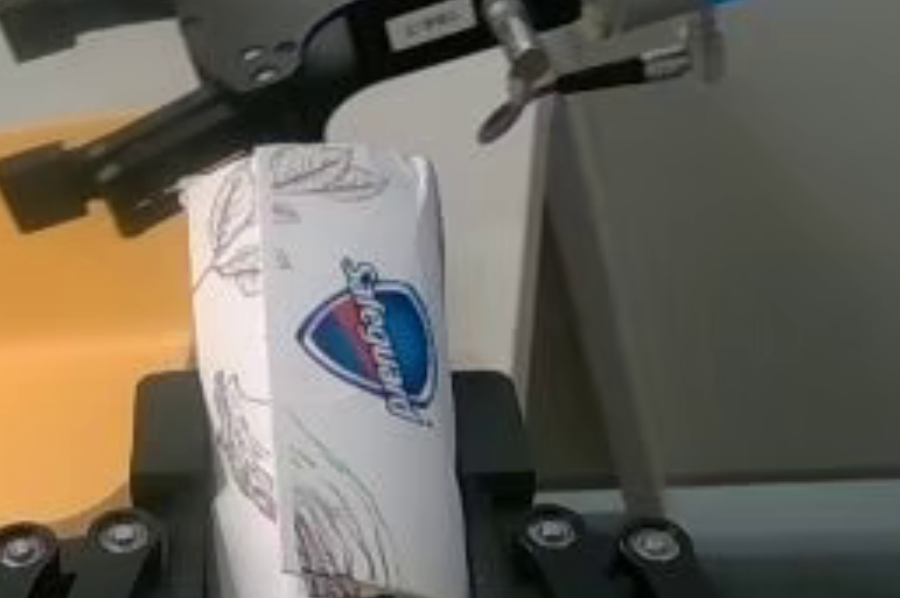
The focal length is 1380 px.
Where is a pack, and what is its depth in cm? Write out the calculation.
Pixel: (323, 410)
Edge pixels: (213, 431), (451, 423)
Span in pixels = √((451 − 213)² + (431 − 423)²) = 238 px
Physical span ≈ 2.7 cm
Distance = focal length × physical span / span in pixels = 1380 × 2.7 / 238 = 15.7 cm
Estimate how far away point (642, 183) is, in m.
1.02
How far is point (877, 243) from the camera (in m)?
1.02
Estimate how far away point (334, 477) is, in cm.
15.0
